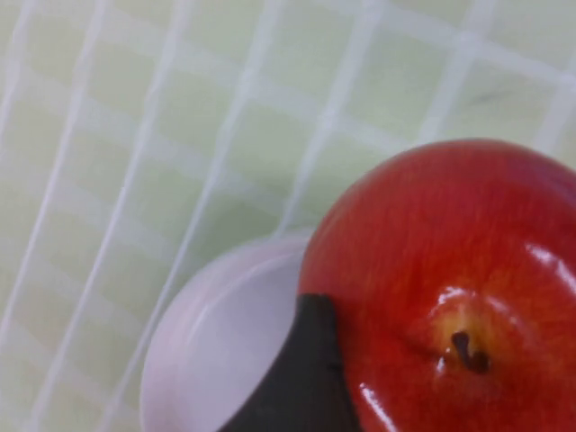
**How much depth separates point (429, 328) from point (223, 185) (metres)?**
0.158

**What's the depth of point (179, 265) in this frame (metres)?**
0.275

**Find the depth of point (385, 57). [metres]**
0.226

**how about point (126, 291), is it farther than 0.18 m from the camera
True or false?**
True

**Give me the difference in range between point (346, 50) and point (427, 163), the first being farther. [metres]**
0.120

